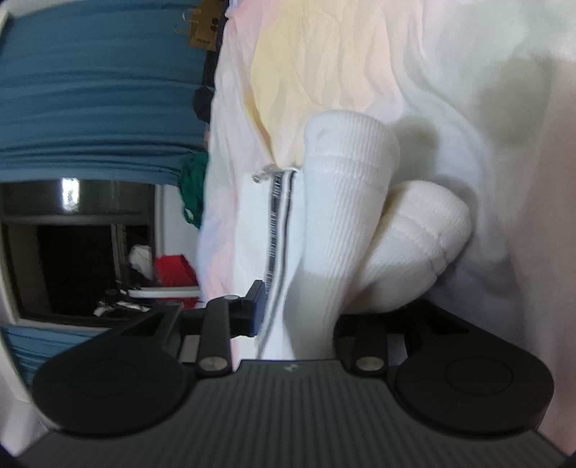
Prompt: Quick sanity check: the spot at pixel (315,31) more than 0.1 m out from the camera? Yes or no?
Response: Yes.

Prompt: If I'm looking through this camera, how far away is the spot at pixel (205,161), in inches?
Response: 52.1

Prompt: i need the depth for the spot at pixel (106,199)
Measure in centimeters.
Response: 152.6

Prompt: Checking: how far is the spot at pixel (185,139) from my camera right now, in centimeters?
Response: 149.4

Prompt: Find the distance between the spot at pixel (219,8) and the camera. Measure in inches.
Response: 44.6

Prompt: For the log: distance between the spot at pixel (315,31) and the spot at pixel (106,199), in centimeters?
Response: 185.5

